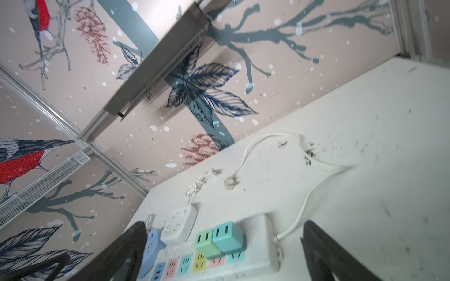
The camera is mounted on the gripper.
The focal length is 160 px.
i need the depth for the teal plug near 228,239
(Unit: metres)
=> Maybe 0.248 metres.
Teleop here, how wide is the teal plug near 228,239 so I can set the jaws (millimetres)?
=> My estimate is 50 millimetres.
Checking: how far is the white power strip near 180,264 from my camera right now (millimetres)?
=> 330 millimetres or so.
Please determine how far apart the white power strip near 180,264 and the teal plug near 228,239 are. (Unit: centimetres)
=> It's about 16.1 centimetres.
